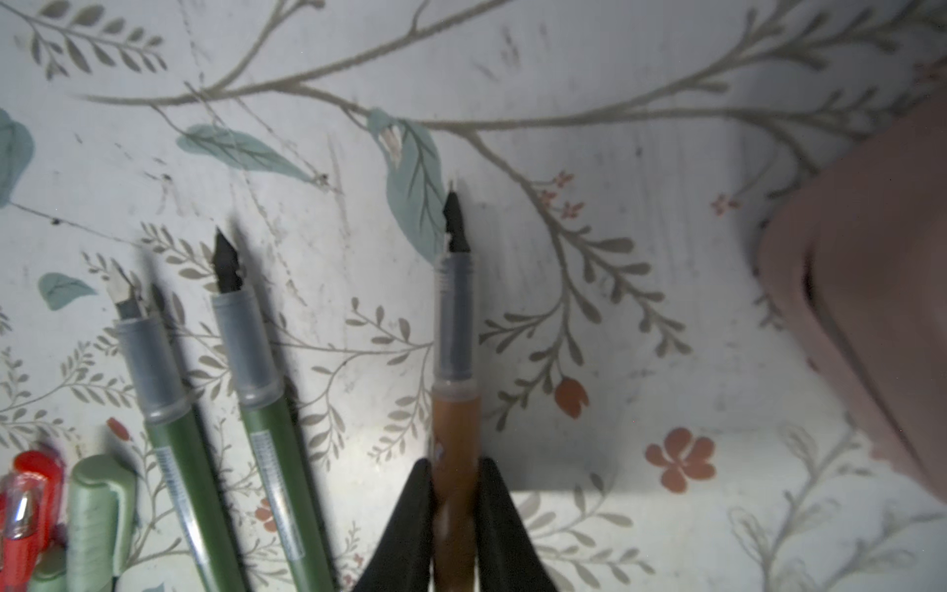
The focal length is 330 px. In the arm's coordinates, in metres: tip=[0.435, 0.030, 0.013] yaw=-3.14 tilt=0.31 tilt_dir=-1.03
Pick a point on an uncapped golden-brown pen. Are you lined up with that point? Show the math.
Uncapped golden-brown pen: pixel (456, 404)
Spot straight below the gripper: (461, 479)
Error right in the picture ≈ 0.000 m
Error up in the picture ≈ 0.029 m
Picture right, in the arm's axes = (cos(yaw), sin(yaw)) = (cos(-3.14), sin(-3.14)) = (-1.000, -0.002)
Picture up, in the arm's axes = (-sin(yaw), cos(yaw)) = (0.002, -1.000)
Move = error right * picture right + error up * picture up = 0.000 * (-1.000, -0.002) + 0.029 * (0.002, -1.000) = (0.000, -0.029) m
Goal = tip + move = (0.435, 0.030) + (0.000, -0.029) = (0.435, 0.001) m
Length of the move = sqrt(0.000^2 + (-0.029)^2) = 0.029 m
Lined up (within 0.02 m)? 0.029 >= 0.02, so no
